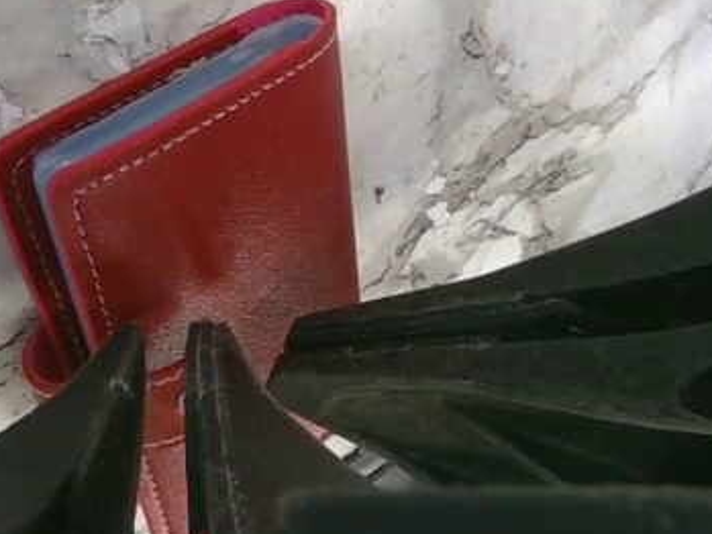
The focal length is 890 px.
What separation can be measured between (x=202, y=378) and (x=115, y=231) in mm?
44

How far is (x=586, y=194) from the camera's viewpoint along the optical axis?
332 millimetres

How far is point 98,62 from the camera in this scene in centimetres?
15.6

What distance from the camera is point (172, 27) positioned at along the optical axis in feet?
0.54

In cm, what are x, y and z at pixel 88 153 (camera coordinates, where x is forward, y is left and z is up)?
(14.1, 4.4, 1.9)

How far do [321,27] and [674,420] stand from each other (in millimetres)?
87

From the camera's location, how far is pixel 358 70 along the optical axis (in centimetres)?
21.0

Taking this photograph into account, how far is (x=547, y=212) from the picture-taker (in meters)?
0.32

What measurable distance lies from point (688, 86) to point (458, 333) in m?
0.24

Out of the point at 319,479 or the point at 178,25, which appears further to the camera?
the point at 178,25

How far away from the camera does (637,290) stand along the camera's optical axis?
148 mm

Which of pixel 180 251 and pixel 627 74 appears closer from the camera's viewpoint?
pixel 180 251

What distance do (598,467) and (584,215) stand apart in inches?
7.44

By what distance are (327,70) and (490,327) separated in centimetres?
5.6

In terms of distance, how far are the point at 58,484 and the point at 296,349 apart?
0.10 meters

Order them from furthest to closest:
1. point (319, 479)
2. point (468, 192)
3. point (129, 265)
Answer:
point (468, 192)
point (129, 265)
point (319, 479)

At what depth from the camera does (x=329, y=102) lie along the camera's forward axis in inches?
6.73

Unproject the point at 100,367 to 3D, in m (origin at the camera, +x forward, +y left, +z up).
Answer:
(0.115, 0.034, -0.013)

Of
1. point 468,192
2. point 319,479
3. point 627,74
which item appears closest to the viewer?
point 319,479

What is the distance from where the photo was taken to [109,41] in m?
0.15

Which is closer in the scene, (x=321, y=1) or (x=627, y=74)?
(x=321, y=1)

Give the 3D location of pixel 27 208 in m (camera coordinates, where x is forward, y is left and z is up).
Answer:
(0.149, 0.058, 0.010)

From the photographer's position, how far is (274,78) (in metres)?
0.16
